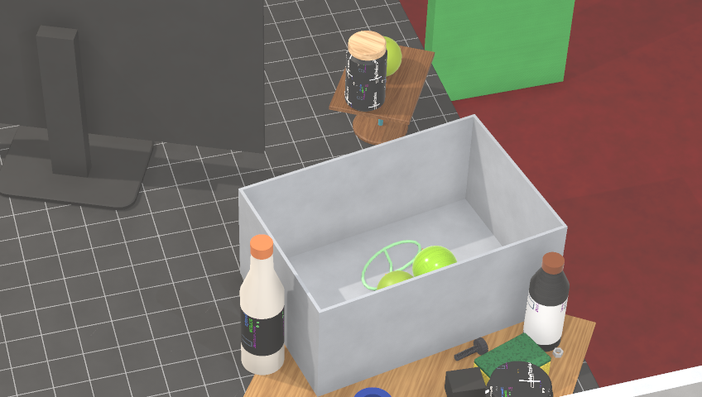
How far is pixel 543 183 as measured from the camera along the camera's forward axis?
161.09 inches

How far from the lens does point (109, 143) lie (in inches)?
109.03

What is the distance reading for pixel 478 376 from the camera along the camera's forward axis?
2.406 m

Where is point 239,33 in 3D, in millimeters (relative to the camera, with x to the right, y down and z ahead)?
(-158, -235, 2508)

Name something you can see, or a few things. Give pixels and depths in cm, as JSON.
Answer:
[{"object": "bottle", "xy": [547, 303], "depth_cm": 242.0}, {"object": "jar", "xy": [366, 71], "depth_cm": 263.6}]

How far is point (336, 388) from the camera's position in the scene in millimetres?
2427

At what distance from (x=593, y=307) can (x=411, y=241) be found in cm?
126.9

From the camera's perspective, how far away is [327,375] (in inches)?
94.39

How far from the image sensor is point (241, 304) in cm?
237.3

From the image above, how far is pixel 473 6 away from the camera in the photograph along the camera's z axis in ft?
13.454

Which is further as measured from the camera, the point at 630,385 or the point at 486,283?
the point at 486,283

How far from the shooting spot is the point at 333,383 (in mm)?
2416

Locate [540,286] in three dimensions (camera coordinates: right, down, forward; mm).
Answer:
(260, 121, 2413)

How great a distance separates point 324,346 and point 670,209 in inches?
73.30

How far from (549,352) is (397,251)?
0.936 feet

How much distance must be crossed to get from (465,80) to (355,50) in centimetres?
165.7

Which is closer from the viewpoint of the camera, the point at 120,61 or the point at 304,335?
the point at 304,335

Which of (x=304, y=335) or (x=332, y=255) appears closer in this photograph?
(x=304, y=335)
